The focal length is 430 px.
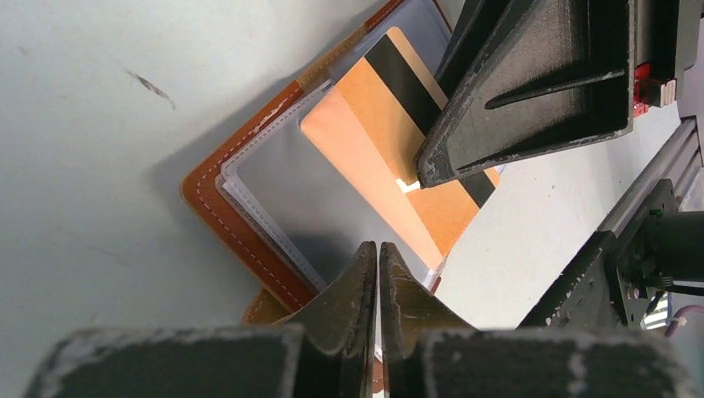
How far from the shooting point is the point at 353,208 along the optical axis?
6.24 inches

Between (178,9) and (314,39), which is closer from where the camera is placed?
(178,9)

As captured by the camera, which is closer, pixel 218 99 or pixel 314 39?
pixel 218 99

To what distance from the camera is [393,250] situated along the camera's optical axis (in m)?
0.14

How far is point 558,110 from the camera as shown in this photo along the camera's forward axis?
0.16 metres

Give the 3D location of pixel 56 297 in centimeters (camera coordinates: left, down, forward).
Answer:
(7.2, 2.4, 10.9)

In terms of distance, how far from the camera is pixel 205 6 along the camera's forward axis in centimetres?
13.8

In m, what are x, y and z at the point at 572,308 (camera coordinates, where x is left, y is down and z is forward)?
(-0.150, 0.074, 0.280)

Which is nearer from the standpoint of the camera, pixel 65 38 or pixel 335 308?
pixel 335 308

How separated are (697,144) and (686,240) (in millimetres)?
324

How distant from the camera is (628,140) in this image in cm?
38.7

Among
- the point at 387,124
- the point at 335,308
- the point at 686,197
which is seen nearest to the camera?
the point at 335,308

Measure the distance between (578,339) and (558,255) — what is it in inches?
10.84

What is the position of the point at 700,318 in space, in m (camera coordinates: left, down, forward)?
(-0.429, 0.147, 0.494)

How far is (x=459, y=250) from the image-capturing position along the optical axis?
210 mm

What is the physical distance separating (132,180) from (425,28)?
139mm

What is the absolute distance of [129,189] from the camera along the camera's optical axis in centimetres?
12.1

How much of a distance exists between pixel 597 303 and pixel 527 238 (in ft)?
0.35

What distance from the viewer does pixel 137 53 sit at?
0.410 ft

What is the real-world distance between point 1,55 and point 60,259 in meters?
0.05

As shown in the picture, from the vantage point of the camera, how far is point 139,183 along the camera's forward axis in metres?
0.12

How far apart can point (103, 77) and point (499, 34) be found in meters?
0.12

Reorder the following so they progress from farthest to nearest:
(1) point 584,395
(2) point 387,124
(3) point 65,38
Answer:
1. (2) point 387,124
2. (3) point 65,38
3. (1) point 584,395
